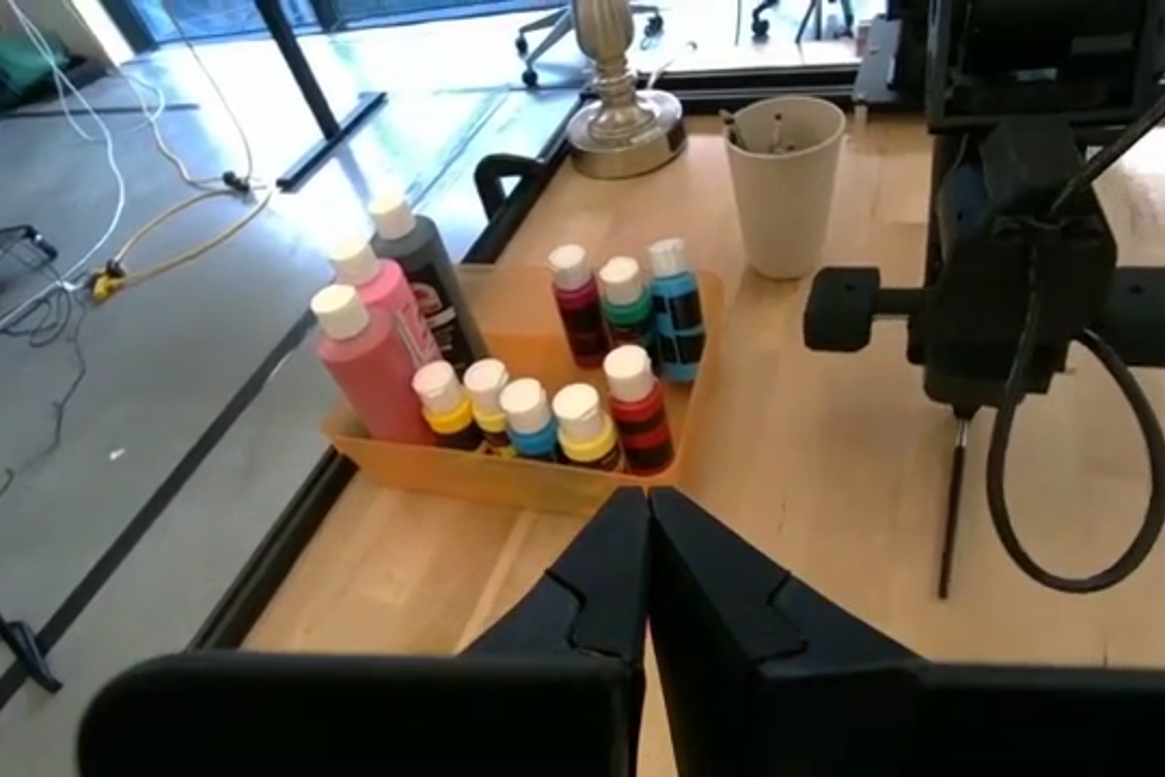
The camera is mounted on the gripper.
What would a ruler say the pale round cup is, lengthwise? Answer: roughly 139 millimetres
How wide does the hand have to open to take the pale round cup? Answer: roughly 73 millimetres
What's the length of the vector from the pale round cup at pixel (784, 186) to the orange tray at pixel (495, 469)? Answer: roughly 289 millimetres
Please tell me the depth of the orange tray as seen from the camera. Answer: roughly 437 millimetres
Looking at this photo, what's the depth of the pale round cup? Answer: roughly 503 millimetres
